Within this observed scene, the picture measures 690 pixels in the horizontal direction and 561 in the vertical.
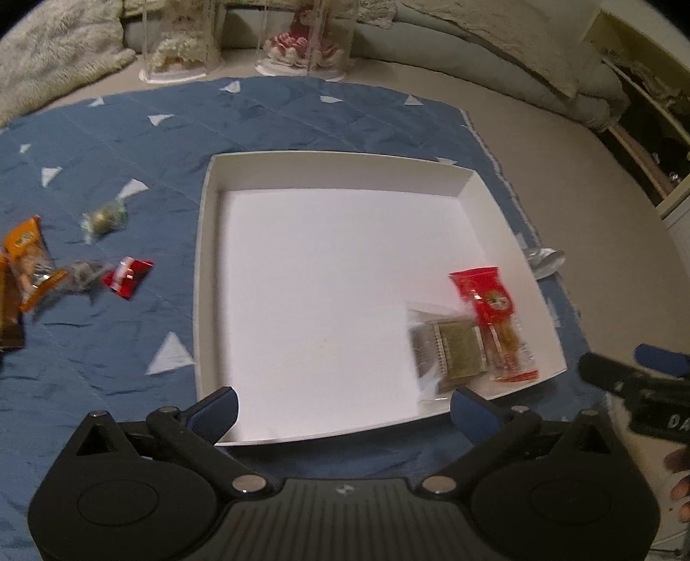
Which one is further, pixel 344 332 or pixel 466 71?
pixel 466 71

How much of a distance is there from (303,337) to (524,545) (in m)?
0.24

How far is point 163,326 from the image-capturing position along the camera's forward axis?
248mm

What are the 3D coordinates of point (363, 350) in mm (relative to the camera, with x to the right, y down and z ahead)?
(16, 30, 276)

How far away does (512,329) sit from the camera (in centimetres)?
29.3

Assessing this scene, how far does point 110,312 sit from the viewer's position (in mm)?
240

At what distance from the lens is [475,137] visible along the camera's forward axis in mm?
508

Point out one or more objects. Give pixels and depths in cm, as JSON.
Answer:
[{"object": "gold-and-green wrapped sweet", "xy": [103, 218], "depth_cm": 26.6}, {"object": "small red wrapper", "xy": [127, 276], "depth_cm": 24.9}, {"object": "shallow white cardboard box", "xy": [207, 276], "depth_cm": 25.1}, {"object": "greyish wrapper", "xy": [84, 276], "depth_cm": 22.8}, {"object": "blue quilted mat", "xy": [280, 112], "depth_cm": 40.5}]

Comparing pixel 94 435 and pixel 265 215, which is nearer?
pixel 94 435

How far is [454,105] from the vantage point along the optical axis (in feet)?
2.00

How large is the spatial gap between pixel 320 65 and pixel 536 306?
587 mm

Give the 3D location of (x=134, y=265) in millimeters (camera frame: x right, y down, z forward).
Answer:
(-198, -47, 256)

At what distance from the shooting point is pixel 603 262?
0.48 meters

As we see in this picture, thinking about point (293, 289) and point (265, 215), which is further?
point (265, 215)

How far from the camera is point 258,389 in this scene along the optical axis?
244 millimetres

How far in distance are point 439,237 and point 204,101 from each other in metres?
0.41

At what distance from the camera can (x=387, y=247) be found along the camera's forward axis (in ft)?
1.10

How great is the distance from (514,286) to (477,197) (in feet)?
0.42
